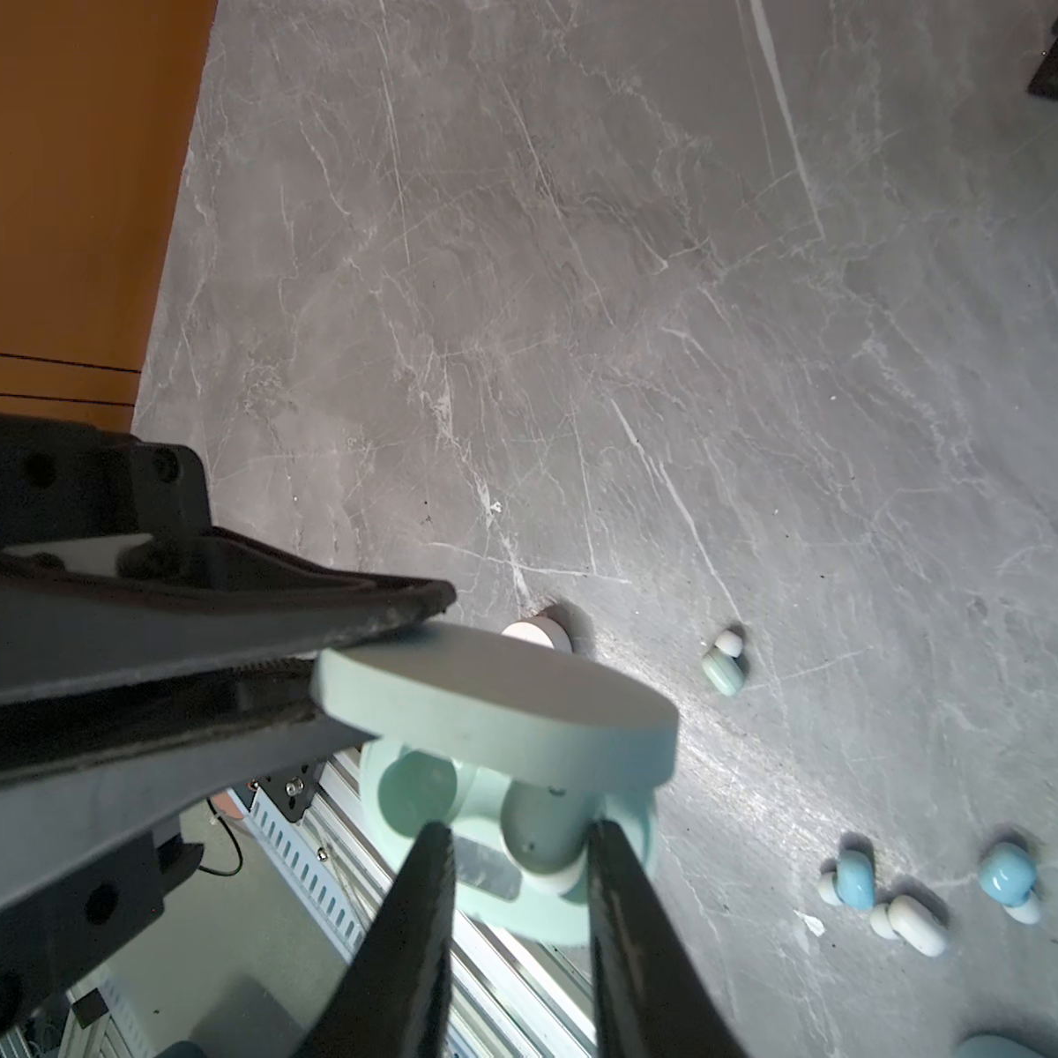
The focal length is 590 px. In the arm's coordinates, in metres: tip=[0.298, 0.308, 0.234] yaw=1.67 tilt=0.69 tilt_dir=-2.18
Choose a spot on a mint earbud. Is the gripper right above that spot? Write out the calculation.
Mint earbud: at (544, 825)
Going straight down, the gripper lands at: (556, 808)
Error right in the picture: about -0.002 m
Error up in the picture: about -0.004 m
Picture right, in the arm's axes = (cos(yaw), sin(yaw)) = (cos(1.67), sin(1.67)) = (-0.099, 0.995)
Picture up, in the arm's axes = (-sin(yaw), cos(yaw)) = (-0.995, -0.099)
Move = error right * picture right + error up * picture up = -0.002 * (-0.099, 0.995) + (-0.004) * (-0.995, -0.099) = (0.004, -0.002) m
Goal = tip + move = (0.298, 0.308) + (0.004, -0.002) = (0.302, 0.306) m
Length of the move = sqrt(0.004^2 + (-0.002)^2) = 0.004 m
Lined up (within 0.02 m)? 0.004 < 0.02, so yes
